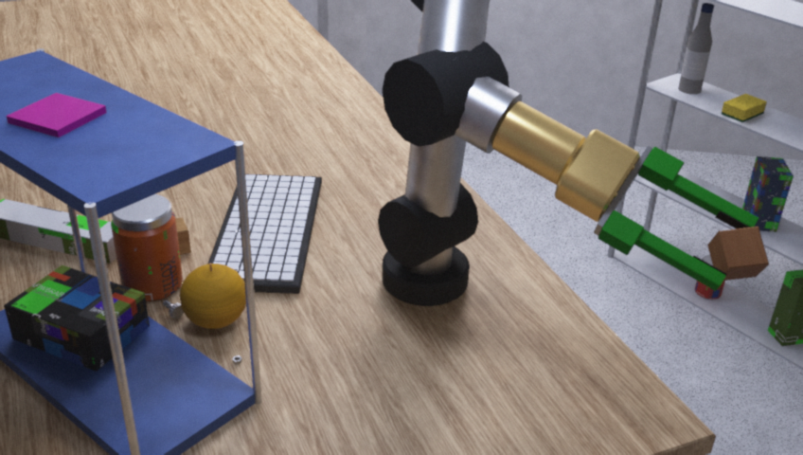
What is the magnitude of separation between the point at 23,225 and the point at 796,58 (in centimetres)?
270.2

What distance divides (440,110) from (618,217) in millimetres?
196

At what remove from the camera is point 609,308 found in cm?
240.5

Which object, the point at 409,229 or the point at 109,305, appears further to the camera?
the point at 409,229

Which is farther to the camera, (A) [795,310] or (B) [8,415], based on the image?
(A) [795,310]

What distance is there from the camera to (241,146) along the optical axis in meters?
0.798

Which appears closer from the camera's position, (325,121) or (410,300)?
(410,300)

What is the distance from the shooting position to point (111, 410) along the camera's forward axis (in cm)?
92.8

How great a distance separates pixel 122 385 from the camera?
794 mm

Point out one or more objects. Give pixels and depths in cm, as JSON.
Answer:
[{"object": "box", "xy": [50, 229], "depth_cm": 119.1}, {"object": "bolt", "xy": [173, 309], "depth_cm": 107.8}]

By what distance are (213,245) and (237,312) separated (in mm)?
207

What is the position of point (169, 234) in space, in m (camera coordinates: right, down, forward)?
(-0.290, 0.009, 1.085)

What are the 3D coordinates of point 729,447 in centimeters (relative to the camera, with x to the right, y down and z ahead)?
(74.5, 50.0, 197.0)

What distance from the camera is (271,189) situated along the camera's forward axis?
134.2cm

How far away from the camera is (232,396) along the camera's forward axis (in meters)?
0.952

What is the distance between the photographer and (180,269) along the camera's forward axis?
113.1 cm

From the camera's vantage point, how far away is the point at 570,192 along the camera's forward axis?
0.824 metres

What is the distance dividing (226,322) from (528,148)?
0.442m
